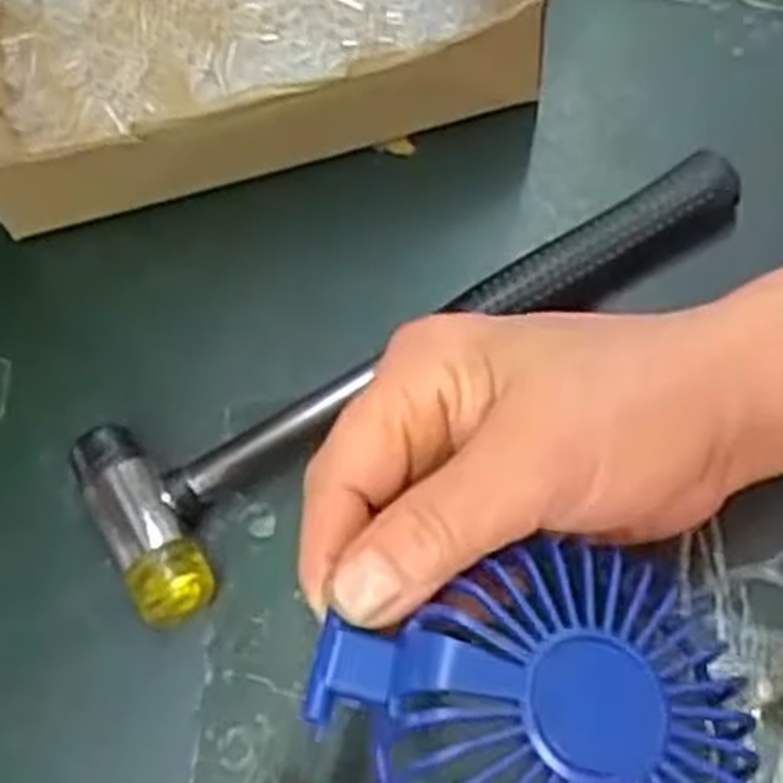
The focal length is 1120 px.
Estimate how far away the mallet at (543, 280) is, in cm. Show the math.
Endpoints: (82, 498), (741, 196)
Actual span ≈ 23.3 cm
Span in the image = sqrt((741 - 82)^2 + (498 - 196)^2) = 725 px
Distance from the camera = focal length * actual span / span in the image = 1120 * 23.3 / 725 = 36.0 cm
